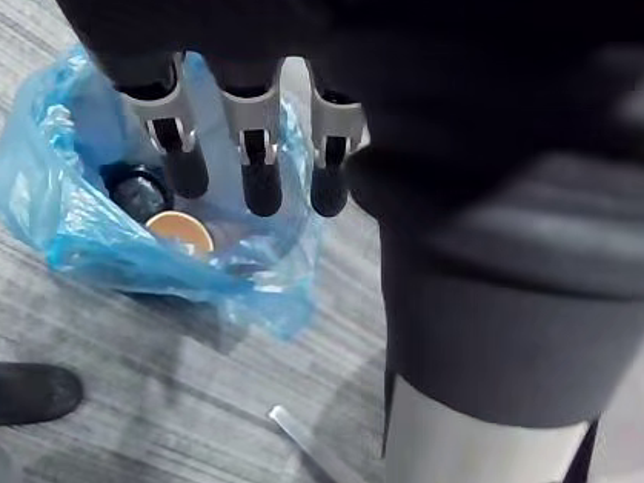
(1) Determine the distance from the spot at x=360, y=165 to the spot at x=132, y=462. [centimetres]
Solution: Best guess: 61.2 cm.
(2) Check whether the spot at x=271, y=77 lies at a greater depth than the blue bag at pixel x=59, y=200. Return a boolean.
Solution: false
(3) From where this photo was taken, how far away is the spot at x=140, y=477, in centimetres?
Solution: Around 56.1 cm.
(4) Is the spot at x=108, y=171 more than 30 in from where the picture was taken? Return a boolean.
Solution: false
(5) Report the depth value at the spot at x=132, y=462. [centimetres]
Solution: Close to 56.1 cm.
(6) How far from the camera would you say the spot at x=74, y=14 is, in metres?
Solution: I'd say 0.080 m.
